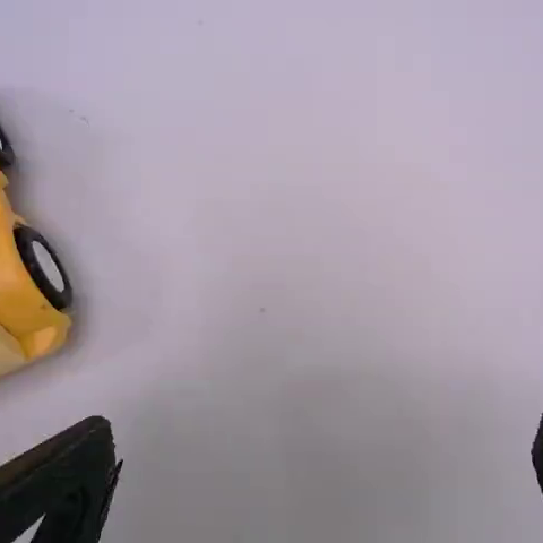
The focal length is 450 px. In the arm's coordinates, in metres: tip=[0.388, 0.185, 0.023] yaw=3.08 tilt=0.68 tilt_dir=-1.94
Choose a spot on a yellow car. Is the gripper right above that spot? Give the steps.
Yellow car: pixel (17, 293)
Spot straight below the gripper: (286, 411)
Offset right in the picture ≈ -0.075 m
Offset up in the picture ≈ 0.034 m
Picture right, in the arm's axes = (cos(yaw), sin(yaw)) = (cos(3.08), sin(3.08)) = (-0.998, 0.062)
Picture up, in the arm's axes = (-sin(yaw), cos(yaw)) = (-0.062, -0.998)
Move = offset right × picture right + offset up × picture up = -0.075 × (-0.998, 0.062) + 0.034 × (-0.062, -0.998) = (0.073, -0.039) m
New position = tip + move = (0.388, 0.185) + (0.073, -0.039) = (0.461, 0.146) m
Distance to move = √(0.073² + (-0.039)²) = 0.083 m
Lined up (within 0.02 m)? 0.083 ≥ 0.02, so no
